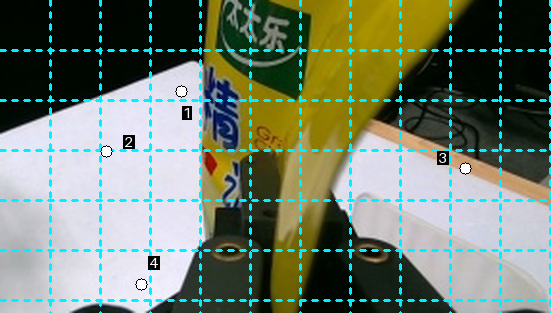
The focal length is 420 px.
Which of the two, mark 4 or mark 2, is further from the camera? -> mark 2
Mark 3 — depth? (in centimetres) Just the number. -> 48.1
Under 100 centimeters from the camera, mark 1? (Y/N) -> Y
